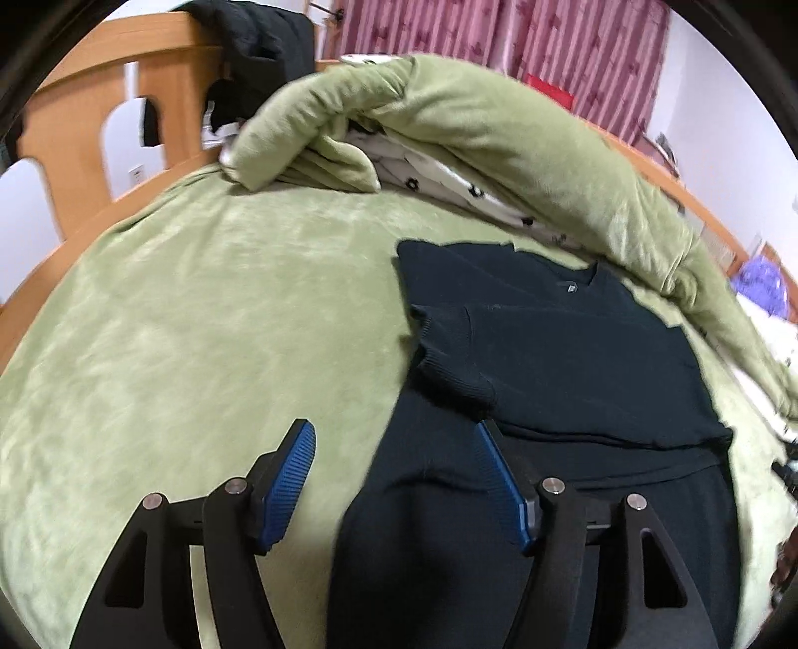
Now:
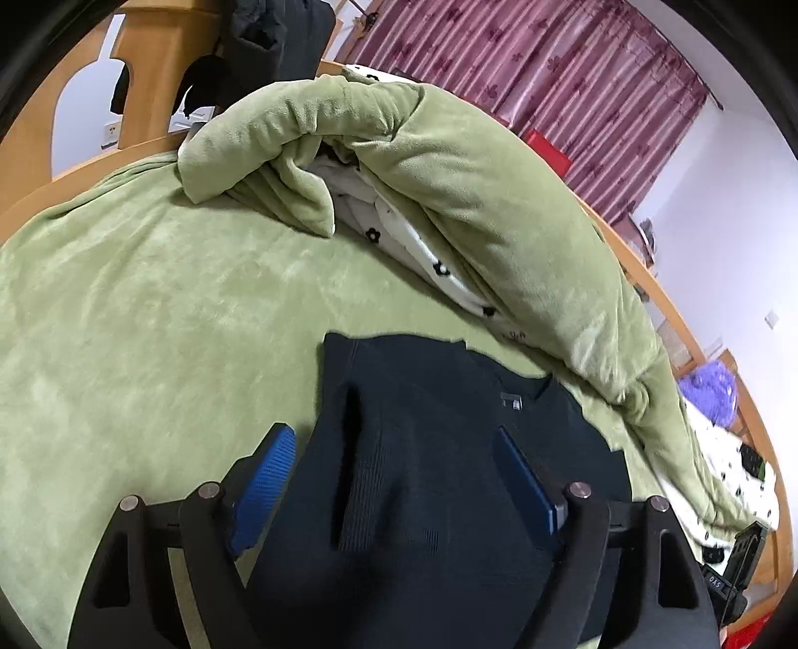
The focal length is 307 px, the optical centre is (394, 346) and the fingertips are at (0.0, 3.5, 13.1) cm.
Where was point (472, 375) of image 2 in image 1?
[524, 266]
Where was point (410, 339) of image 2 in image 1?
[466, 246]
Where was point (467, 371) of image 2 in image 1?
[520, 263]
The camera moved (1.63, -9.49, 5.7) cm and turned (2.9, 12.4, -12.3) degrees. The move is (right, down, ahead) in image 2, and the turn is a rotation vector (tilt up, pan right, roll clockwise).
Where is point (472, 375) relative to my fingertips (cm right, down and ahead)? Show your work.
In image 1: (524, 266)
Lens distortion: too large to triangulate
Estimated depth ≈ 35.4 cm
Right of the camera ≈ 9.2 cm
Down from the camera ≈ 3.4 cm
Offset = (right, down, depth) − fingertips = (9.2, 3.4, 35.4) − (0.0, 3.5, 13.1) = (9.2, -0.1, 22.3) cm
Between the fingers? no
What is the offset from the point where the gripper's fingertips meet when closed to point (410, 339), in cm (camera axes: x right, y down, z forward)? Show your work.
In image 1: (466, 246)
Lens distortion: too large to triangulate
Estimated depth ≈ 35.3 cm
Right of the camera = (x − centre x) × depth / focal length = (410 − 394) × 35.3 / 307 = 1.8 cm
Down from the camera = (y − centre y) × depth / focal length = (339 − 346) × 35.3 / 307 = -0.8 cm
Offset = (right, down, depth) − fingertips = (1.8, -0.8, 35.3) − (0.0, 3.5, 13.1) = (1.8, -4.3, 22.2) cm
Between the fingers? no
